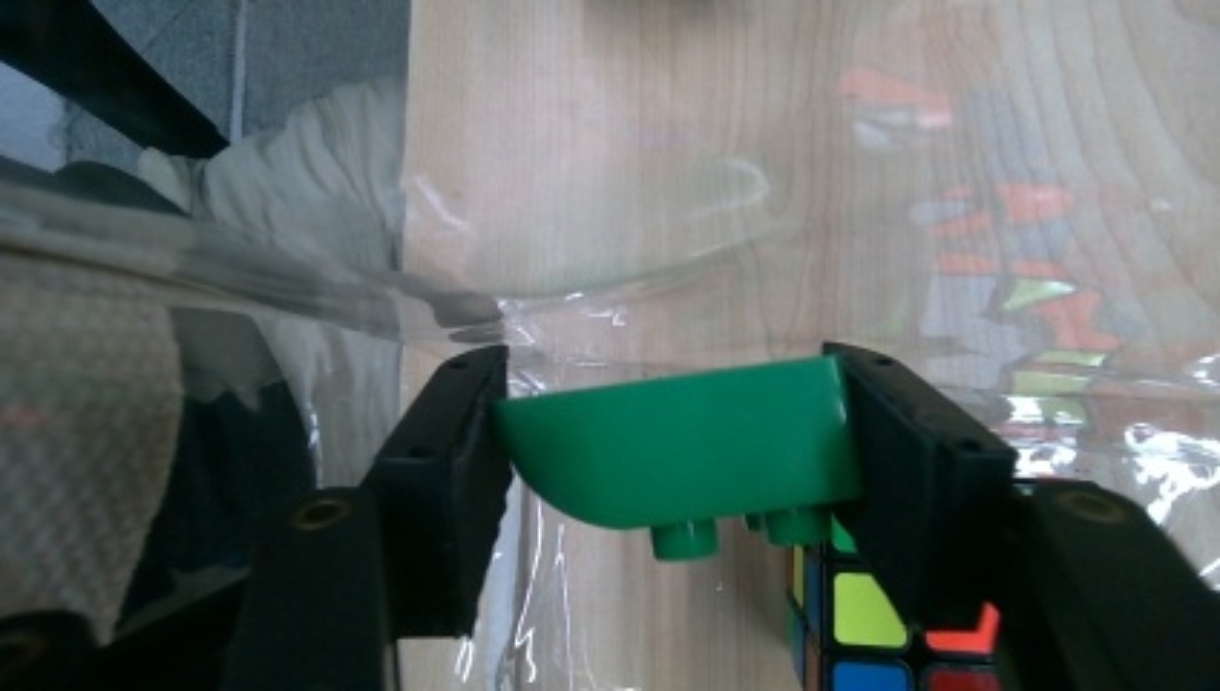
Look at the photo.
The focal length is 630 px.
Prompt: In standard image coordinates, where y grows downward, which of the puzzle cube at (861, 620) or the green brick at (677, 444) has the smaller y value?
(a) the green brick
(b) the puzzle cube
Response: (a)

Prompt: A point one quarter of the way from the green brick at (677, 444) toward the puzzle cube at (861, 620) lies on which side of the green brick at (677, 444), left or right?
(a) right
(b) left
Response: (a)

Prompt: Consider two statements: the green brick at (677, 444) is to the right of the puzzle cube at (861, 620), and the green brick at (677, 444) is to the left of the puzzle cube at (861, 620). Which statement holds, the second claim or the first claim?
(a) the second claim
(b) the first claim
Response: (a)

